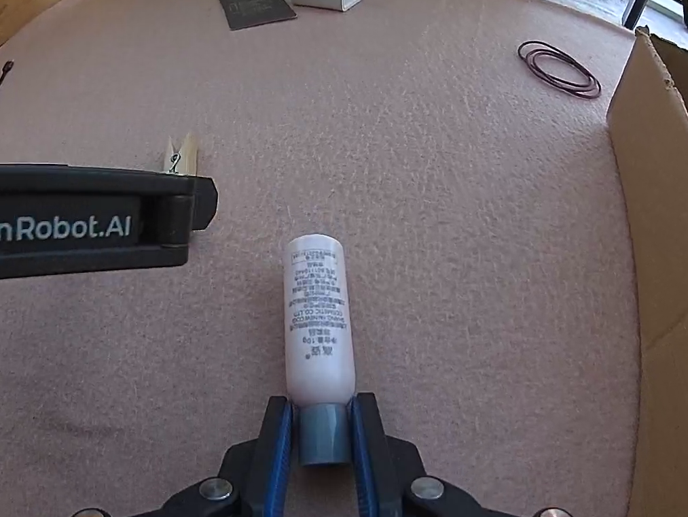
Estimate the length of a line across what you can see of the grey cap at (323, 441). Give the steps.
Actual size ≈ 1.6 cm
Endpoints: (322, 404), (325, 465)
Size in pixels = √((325 - 322)² + (465 - 404)²) = 61 px
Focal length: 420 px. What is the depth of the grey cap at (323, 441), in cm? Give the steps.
Distance = focal length · actual size / size in pixels = 420 · 1.6 / 61 = 11.0 cm
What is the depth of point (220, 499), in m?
0.073
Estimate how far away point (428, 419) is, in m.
0.124
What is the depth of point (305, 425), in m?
0.110
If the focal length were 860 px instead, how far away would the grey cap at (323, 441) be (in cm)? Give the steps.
Distance = focal length · actual size / size in pixels = 860 · 1.6 / 61 = 22.6 cm
